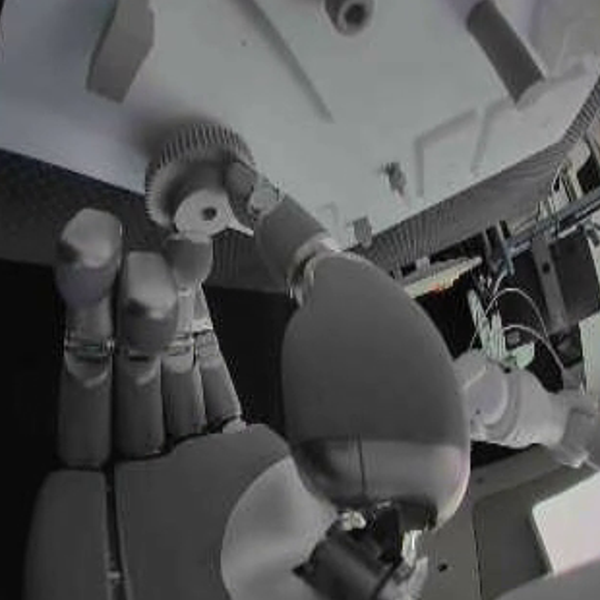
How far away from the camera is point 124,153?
10.3cm

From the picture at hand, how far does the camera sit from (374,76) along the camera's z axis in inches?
4.06

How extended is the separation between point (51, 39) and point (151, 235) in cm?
14.9

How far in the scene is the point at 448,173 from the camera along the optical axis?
0.741 ft

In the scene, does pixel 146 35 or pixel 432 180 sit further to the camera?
pixel 432 180

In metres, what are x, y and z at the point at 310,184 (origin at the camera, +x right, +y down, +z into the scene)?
(0.010, -0.070, 0.194)

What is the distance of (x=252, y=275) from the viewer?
0.37 m

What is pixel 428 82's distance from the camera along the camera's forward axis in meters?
0.12

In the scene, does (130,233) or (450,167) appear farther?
(450,167)

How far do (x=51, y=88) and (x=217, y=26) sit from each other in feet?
0.23

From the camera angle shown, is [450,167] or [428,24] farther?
[450,167]

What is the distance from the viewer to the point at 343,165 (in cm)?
18.1

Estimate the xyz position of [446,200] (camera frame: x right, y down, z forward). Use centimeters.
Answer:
(20.6, -10.4, 32.7)

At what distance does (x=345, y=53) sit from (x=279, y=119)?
4.8 cm

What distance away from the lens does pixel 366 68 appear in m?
0.10

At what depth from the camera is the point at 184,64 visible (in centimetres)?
7.8

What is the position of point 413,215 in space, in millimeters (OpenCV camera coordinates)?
(159, -90, 342)

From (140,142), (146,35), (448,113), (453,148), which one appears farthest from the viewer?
(453,148)

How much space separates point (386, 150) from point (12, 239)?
28.5 cm

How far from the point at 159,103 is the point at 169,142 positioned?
19mm

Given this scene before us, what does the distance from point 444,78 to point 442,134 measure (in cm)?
5.8

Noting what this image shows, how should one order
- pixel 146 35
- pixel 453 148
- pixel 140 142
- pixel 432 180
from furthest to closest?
pixel 432 180 → pixel 453 148 → pixel 140 142 → pixel 146 35

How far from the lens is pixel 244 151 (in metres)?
0.12
